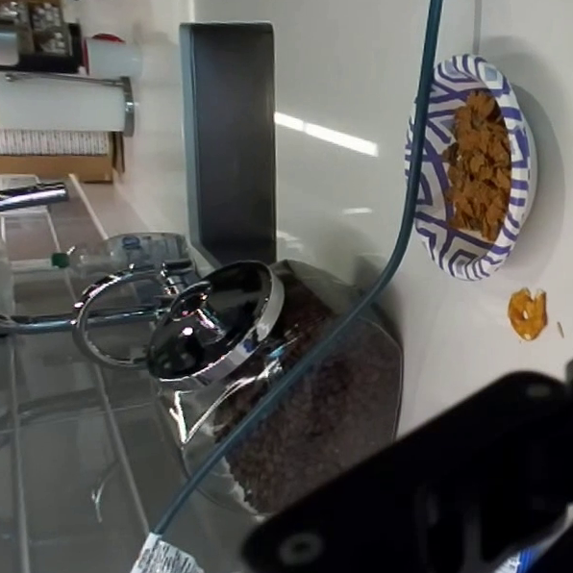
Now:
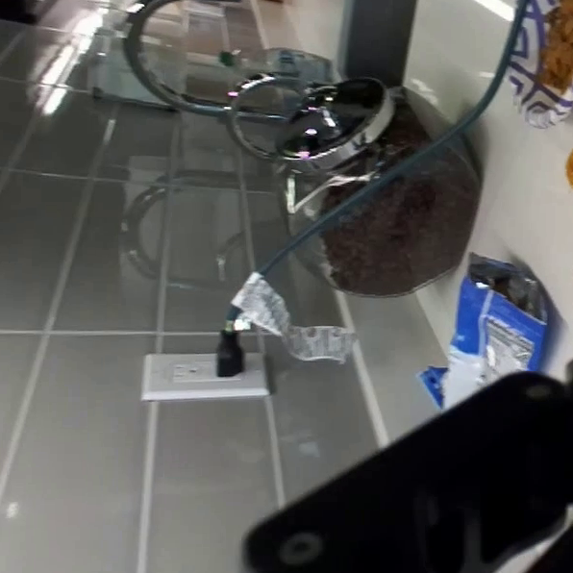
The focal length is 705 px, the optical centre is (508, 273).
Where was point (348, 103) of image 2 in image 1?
[224, 291]
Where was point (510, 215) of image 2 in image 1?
[447, 378]
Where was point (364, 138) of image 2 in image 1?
[257, 335]
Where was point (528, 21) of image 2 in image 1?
[425, 165]
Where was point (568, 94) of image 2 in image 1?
[501, 239]
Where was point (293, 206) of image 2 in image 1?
[185, 431]
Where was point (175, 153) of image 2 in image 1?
[15, 382]
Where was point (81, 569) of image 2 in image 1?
out of view
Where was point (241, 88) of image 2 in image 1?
[88, 297]
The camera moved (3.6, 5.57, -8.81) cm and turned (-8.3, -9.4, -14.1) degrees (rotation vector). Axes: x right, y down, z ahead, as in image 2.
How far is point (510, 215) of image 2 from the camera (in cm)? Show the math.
Same point in image 1: (447, 378)
Lens distortion: small
Corrected for the turn = (447, 378) rotated by (8.3, 9.4, 14.1) degrees = (551, 272)
Disparity in y = 272 - 215 = 57 px
Pixels from centre = 272 - 273 = -1 px
Depth = (focal length * move down - pixels from centre * move ahead) / disparity = (705 * 5.57 - (-1) * (-8.81)) / 57 = (3926.85 - 8.81) / 57 = 3918.04 / 57 = 68.7 cm
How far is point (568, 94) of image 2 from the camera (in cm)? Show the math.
Same point in image 1: (501, 239)
Lens distortion: small
Corrected for the turn = (501, 239) rotated by (8.3, 9.4, 14.1) degrees = (639, 149)
Disparity in x = 639 - 568 = 71 px
Pixels from centre = 639 - 508 = 131 px
Depth = (focal length * move right - pixels from centre * move ahead) / disparity = (705 * 3.6 - 131 * (-8.81)) / 71 = (2538 - (-1154.11)) / 71 = 3692.11 / 71 = 52.0 cm
